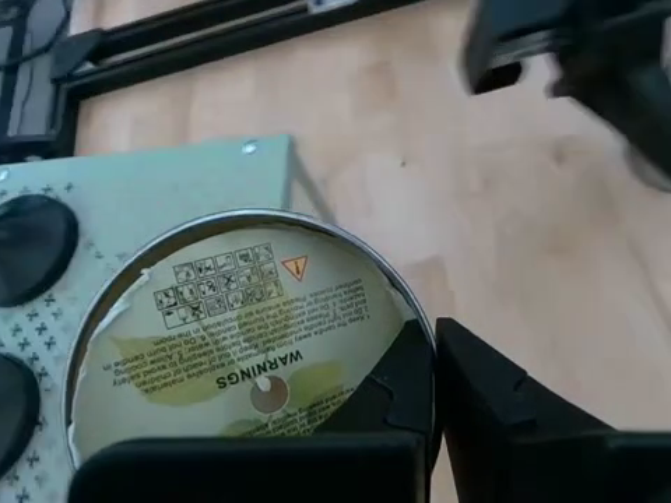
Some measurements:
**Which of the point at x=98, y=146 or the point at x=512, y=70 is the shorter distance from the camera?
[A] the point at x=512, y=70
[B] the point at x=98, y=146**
A

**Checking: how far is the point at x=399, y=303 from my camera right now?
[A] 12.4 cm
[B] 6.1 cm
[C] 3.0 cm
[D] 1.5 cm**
A

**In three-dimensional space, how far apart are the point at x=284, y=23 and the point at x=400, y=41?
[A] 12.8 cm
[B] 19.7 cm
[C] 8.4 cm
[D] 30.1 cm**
A

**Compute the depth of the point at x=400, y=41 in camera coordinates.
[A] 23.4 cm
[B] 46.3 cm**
B

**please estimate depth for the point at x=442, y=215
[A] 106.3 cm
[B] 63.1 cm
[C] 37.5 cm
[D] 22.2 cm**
C

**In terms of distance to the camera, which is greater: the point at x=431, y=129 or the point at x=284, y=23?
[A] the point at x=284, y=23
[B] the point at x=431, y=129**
A

